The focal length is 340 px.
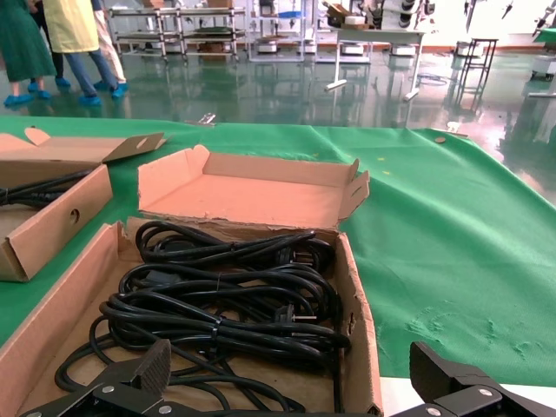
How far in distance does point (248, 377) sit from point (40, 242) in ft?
0.847

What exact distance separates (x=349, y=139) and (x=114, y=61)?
11.790ft

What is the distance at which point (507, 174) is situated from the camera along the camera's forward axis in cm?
52.1

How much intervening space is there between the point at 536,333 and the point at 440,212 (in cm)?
18.4

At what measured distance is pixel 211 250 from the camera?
1.087 ft

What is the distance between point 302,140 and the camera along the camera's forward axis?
25.84 inches

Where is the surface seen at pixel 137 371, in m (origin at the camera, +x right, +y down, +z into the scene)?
(-0.047, 0.053, 0.111)

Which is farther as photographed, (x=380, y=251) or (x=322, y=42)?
(x=322, y=42)

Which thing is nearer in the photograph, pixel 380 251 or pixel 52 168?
pixel 380 251

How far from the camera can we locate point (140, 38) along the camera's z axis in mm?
4723

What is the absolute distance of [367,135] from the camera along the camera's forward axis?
67.3 cm

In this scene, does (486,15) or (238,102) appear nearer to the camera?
(238,102)

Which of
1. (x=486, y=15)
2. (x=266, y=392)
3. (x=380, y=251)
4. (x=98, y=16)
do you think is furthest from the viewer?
(x=486, y=15)

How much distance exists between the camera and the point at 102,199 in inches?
17.78

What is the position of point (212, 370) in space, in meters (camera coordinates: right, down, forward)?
(-0.050, 0.119, 0.252)

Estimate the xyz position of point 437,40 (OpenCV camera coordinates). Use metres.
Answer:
(2.029, -2.187, 4.338)

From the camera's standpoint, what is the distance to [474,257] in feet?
1.202

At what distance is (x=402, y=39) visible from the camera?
2818 millimetres

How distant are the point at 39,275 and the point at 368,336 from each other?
0.330 m

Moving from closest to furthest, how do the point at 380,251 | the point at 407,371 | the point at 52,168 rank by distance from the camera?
the point at 407,371
the point at 380,251
the point at 52,168

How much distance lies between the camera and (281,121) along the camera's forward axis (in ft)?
9.182

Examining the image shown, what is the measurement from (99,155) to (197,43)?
15.897ft

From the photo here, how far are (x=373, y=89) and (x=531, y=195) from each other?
3330 mm
